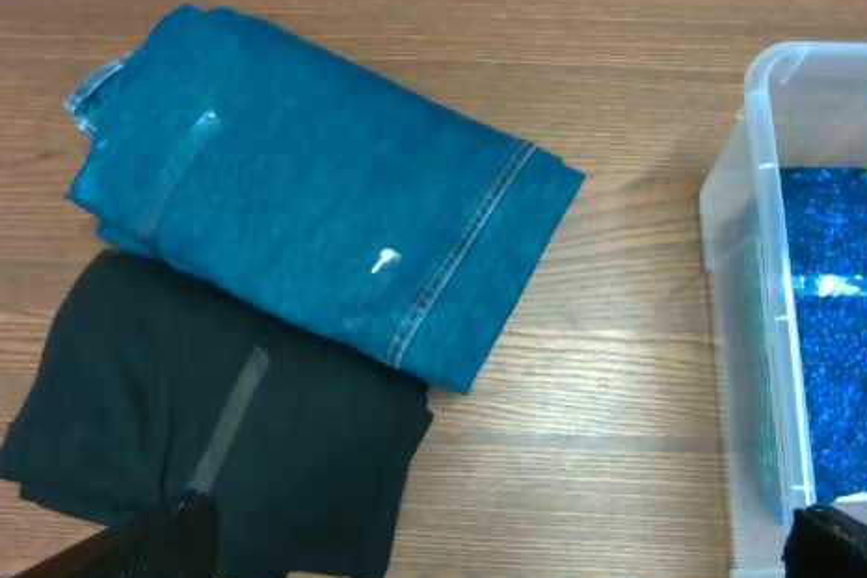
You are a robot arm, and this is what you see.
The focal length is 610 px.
**How must the blue denim cloth near (363, 210) translate in the camera frame (left/right, up/down, forward/back) to arrive where the black cloth near (157, 339) is? (Unit: cm)**
12.6 centimetres to the left, 8.1 centimetres down, 1.1 centimetres back

**Is the blue denim cloth near (363, 210) thinner than 30 centimetres across?**
yep

